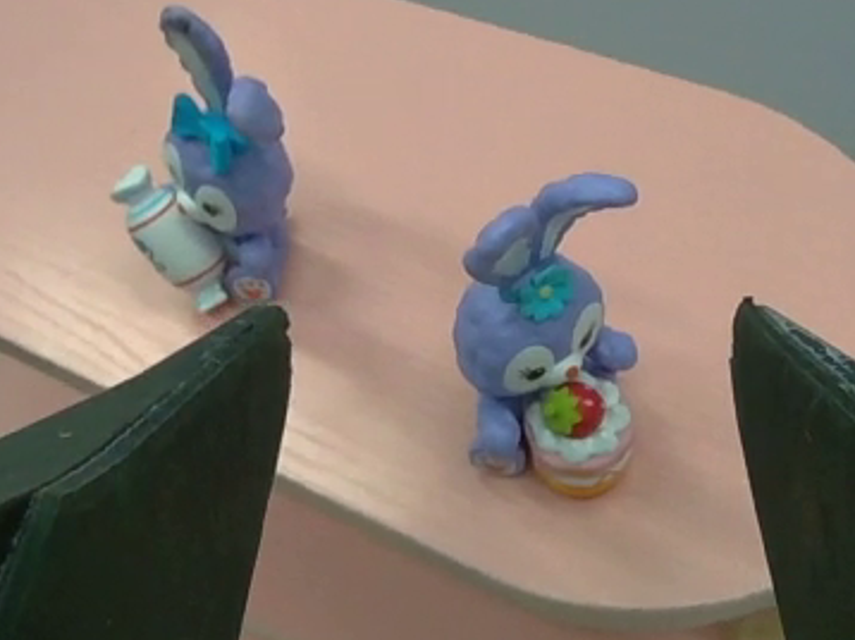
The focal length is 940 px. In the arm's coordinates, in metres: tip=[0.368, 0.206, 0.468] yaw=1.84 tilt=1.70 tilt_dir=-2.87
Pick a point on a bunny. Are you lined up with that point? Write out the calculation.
Bunny: at (531, 330)
Spot straight below the gripper: (506, 594)
Gap right in the picture ≈ 0.005 m
Gap up in the picture ≈ 0.034 m
Picture right, in the arm's axes = (cos(yaw), sin(yaw)) = (cos(1.84), sin(1.84)) = (-0.266, 0.964)
Picture up, in the arm's axes = (-sin(yaw), cos(yaw)) = (-0.964, -0.266)
Move = gap right × picture right + gap up × picture up = 0.005 × (-0.266, 0.964) + 0.034 × (-0.964, -0.266) = (-0.034, -0.004) m
Target = tip + move = (0.368, 0.206) + (-0.034, -0.004) = (0.334, 0.202) m
Distance to move = √((-0.034)² + (-0.004)²) = 0.034 m
Lined up (within 0.02 m)? 0.034 ≥ 0.02, so no
